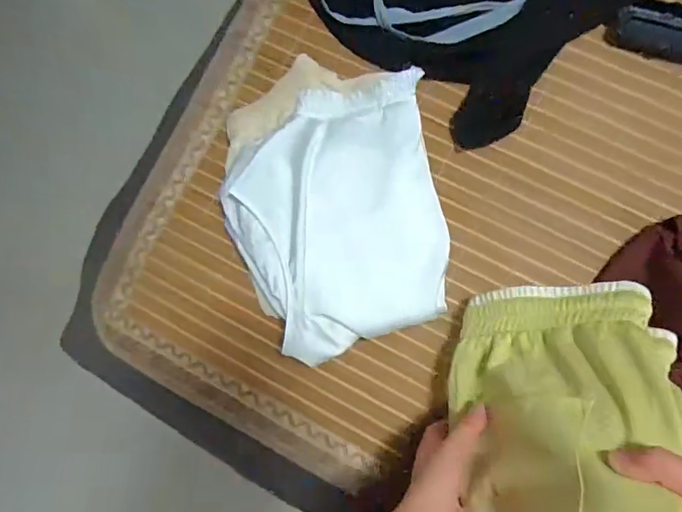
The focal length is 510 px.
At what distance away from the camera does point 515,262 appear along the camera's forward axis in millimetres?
578

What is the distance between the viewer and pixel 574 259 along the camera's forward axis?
569mm

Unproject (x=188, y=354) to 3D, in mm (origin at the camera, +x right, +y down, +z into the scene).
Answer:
(-185, 120, 627)

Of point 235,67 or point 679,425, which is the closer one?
point 679,425

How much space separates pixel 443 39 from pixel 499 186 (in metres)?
0.182

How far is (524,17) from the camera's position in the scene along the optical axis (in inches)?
22.42

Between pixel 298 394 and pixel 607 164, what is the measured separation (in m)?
0.450

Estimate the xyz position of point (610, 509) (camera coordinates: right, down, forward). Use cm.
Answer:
(16.8, 15.8, 31.2)

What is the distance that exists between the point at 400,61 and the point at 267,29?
0.167 meters

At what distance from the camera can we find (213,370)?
2.046ft

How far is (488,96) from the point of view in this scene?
0.584 m

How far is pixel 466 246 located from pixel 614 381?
245 mm

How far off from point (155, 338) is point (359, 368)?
10.02 inches

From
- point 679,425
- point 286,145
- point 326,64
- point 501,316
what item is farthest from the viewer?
point 326,64

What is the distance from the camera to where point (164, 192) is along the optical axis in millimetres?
631

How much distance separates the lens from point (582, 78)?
1.884 feet

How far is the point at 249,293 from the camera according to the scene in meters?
0.618

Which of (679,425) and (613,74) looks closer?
(679,425)

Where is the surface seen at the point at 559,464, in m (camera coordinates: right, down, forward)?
(0.156, 0.149, 0.357)

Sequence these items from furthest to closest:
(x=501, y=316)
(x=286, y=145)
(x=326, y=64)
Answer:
(x=326, y=64) → (x=286, y=145) → (x=501, y=316)

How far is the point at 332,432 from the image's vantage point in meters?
0.601

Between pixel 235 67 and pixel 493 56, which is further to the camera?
pixel 235 67

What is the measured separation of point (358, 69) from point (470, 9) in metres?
0.145
